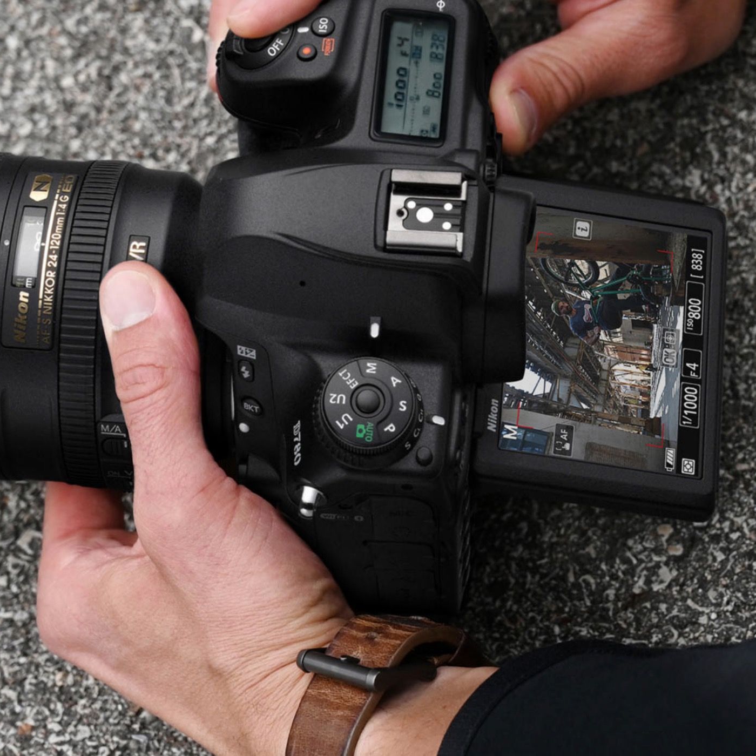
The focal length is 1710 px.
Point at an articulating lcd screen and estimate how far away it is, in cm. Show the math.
Position in the image: (611, 346)
Edge pixels: (609, 464), (615, 219)
Apparent size = √((615 − 609)² + (464 − 219)²) = 245 px
Physical size ≈ 6.6 cm
Distance from the camera = focal length × physical size / apparent size = 1710 × 6.6 / 245 = 46.1 cm
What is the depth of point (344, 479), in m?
0.409
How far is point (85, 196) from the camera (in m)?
0.448
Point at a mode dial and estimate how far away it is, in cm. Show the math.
Position in the image: (372, 408)
Edge pixels: (323, 385), (420, 432)
Apparent size = √((420 − 323)² + (432 − 385)²) = 108 px
Physical size ≈ 2.5 cm
Distance from the camera = focal length × physical size / apparent size = 1710 × 2.5 / 108 = 39.6 cm
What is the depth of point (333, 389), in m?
0.402
